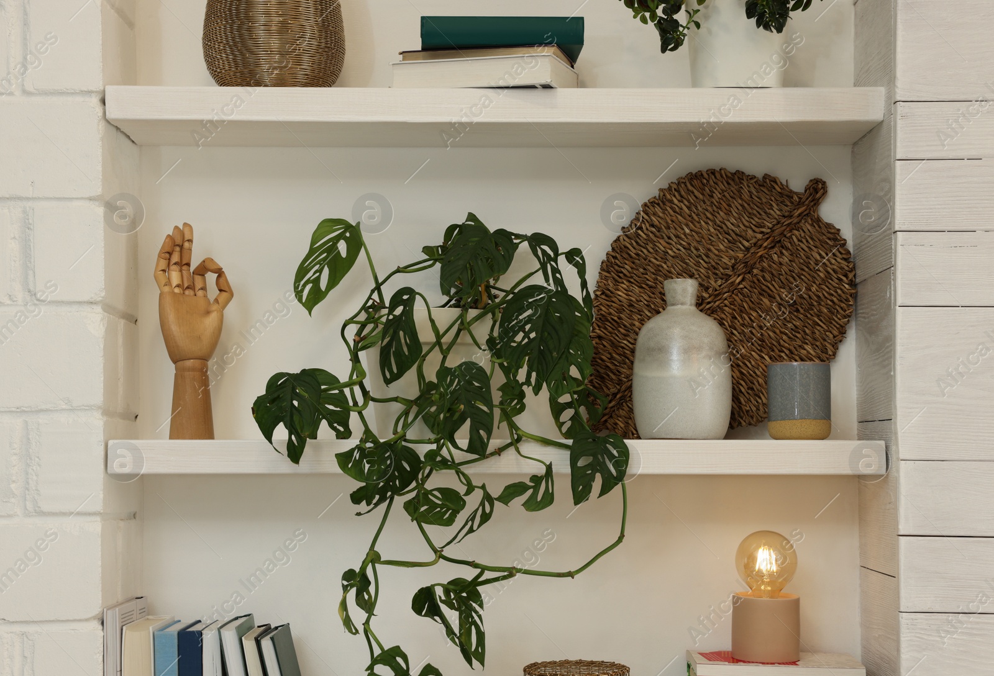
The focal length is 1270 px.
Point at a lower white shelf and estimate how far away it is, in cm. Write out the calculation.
Location: (507, 464)
Edge pixels: (107, 457), (883, 457)
Apparent size = 883 − 107 = 776 px
True size ≈ 101.1 cm
Depth = focal length × true size / apparent size = 1270 × 101.1 / 776 = 165.5 cm
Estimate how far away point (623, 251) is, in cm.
182.6
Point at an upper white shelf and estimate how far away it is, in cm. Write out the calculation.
Location: (488, 116)
Edge pixels: (107, 110), (882, 116)
Apparent size = √((882 − 107)² + (116 − 110)²) = 775 px
True size ≈ 103.7 cm
Depth = focal length × true size / apparent size = 1270 × 103.7 / 775 = 169.9 cm
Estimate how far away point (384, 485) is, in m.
1.609
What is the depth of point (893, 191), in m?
1.683
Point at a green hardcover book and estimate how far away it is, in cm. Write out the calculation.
Location: (503, 33)
Edge pixels: (422, 31), (583, 33)
Apparent size = √((583 − 422)² + (33 − 31)²) = 161 px
True size ≈ 21.1 cm
Depth = focal length × true size / apparent size = 1270 × 21.1 / 161 = 166.4 cm
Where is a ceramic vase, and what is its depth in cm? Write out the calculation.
Location: (681, 372)
Edge pixels: (681, 279), (683, 438)
Apparent size = √((683 − 681)² + (438 − 279)²) = 159 px
True size ≈ 21.1 cm
Depth = focal length × true size / apparent size = 1270 × 21.1 / 159 = 168.5 cm
